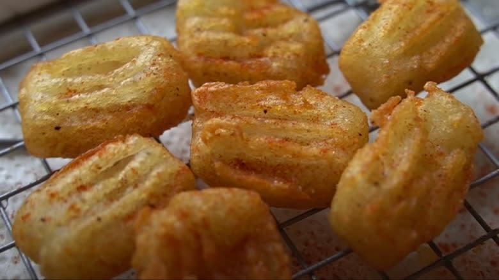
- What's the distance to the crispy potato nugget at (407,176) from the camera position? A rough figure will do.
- 0.22 metres.
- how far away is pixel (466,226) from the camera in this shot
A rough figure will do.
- 0.26 metres.
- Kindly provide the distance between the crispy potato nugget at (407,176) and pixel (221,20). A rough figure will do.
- 0.07 metres.
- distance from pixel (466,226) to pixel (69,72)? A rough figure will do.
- 0.11 metres.
